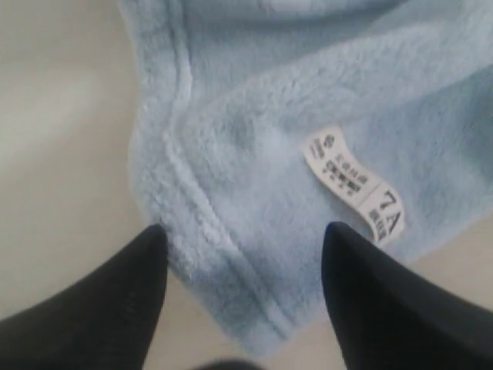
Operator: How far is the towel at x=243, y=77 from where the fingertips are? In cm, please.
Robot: About 8.3 cm.
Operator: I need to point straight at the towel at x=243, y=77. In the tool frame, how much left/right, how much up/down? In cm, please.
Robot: Left by 0.2 cm, then up by 5.1 cm.
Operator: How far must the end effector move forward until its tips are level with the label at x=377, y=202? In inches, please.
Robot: About 1.9 in.
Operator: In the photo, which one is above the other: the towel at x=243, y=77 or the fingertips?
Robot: The towel at x=243, y=77.
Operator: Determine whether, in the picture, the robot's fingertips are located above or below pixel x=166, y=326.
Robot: Above.
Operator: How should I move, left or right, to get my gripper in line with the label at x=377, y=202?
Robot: Right.
